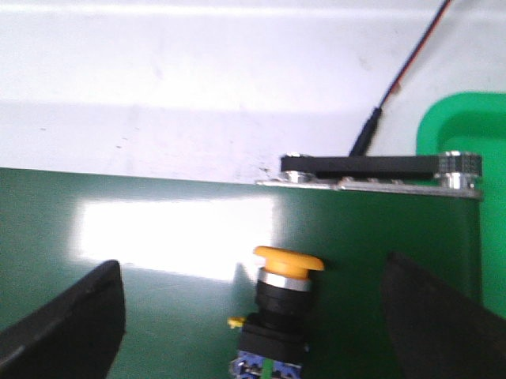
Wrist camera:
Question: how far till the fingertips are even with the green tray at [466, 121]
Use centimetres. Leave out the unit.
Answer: 17.5

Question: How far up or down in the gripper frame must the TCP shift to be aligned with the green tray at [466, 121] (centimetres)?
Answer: up: 1.3

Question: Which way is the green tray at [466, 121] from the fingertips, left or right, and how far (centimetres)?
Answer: right: 14.7

